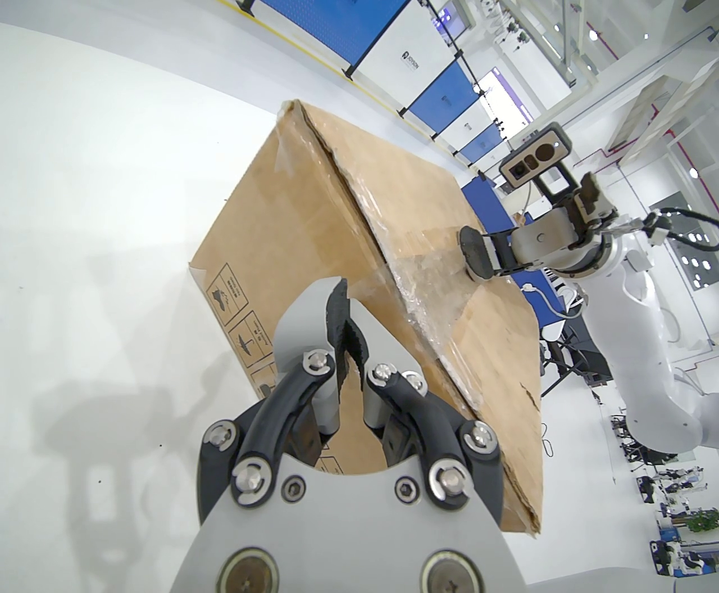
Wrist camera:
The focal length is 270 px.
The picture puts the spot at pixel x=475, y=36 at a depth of 4.56m.
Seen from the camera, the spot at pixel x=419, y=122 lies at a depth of 4.30m.
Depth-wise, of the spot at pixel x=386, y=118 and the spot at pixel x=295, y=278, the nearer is the spot at pixel x=295, y=278.
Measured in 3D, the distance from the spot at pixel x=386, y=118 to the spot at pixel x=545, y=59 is 3.96m.
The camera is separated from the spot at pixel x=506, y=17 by 4.39m.
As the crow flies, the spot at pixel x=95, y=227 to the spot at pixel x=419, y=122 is 5.21m.
